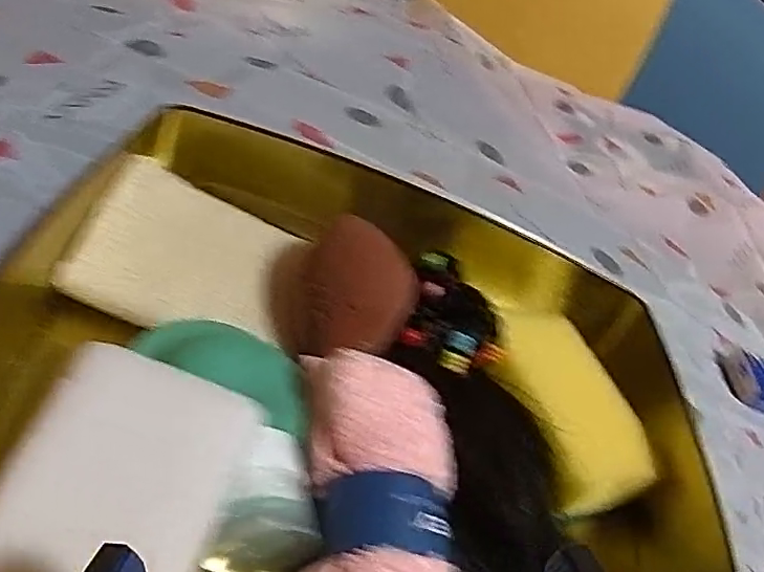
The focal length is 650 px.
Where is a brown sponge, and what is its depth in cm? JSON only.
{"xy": [359, 280], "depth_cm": 24.8}
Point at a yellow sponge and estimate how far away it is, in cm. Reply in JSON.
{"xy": [605, 464], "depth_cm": 25.1}
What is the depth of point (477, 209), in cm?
44.4
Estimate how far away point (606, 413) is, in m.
0.276
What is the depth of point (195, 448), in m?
0.171
